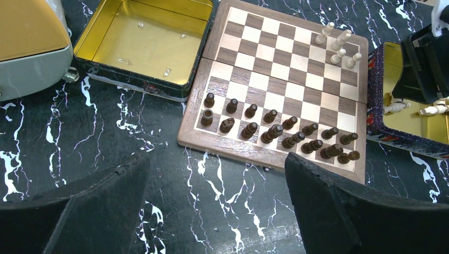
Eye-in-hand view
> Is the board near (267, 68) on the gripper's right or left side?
right
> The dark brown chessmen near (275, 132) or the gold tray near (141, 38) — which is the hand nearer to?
the dark brown chessmen
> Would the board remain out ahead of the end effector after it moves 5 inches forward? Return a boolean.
true
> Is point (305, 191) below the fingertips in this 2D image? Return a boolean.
true
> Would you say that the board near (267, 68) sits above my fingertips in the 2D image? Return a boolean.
true
